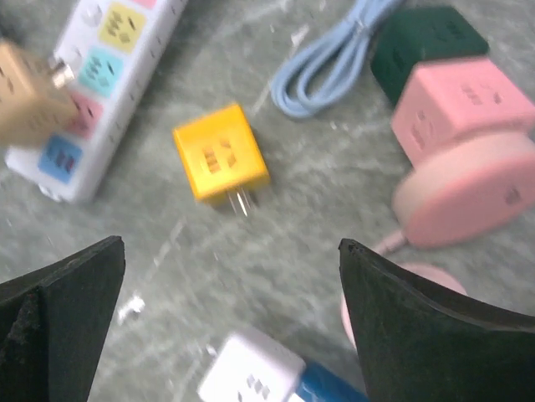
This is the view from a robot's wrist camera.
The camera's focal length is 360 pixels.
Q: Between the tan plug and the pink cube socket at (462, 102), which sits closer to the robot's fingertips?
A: pink cube socket
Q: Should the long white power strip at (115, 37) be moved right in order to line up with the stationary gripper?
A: yes
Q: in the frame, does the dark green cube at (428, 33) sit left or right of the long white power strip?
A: right
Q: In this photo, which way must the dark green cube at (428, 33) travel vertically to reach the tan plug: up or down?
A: down
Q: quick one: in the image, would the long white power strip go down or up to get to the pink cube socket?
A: down
